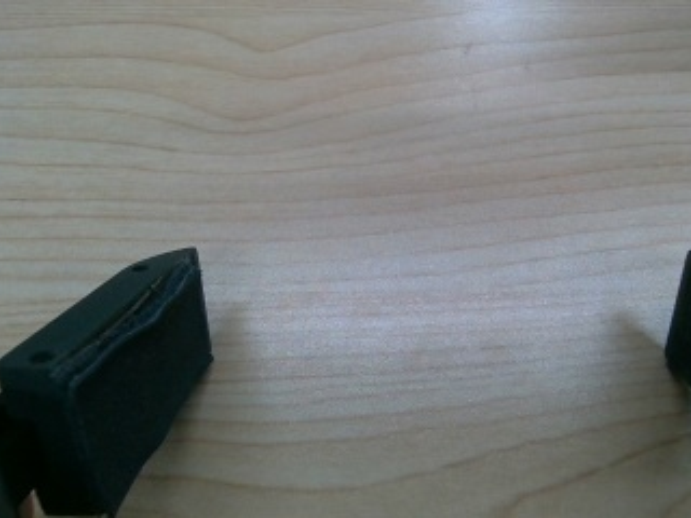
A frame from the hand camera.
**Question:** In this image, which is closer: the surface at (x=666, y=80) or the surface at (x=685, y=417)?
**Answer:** The surface at (x=685, y=417)

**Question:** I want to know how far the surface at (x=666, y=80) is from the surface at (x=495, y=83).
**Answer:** About 1.8 inches

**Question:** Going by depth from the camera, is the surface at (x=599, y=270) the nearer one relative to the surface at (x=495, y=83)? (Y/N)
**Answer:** Y

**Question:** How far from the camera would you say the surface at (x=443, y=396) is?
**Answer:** About 3.6 inches

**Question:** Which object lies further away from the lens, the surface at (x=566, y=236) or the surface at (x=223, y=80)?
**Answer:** The surface at (x=223, y=80)

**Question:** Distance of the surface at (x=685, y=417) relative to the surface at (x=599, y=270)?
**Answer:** About 1.3 inches

